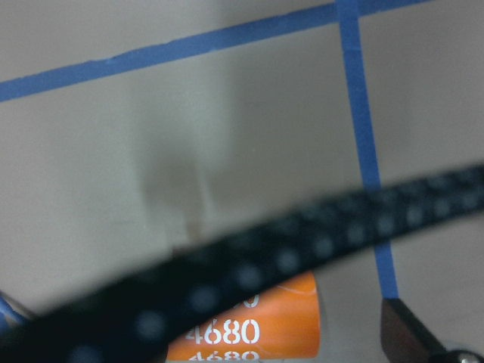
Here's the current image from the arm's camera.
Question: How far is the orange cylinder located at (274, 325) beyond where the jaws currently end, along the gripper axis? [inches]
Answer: 0.3in

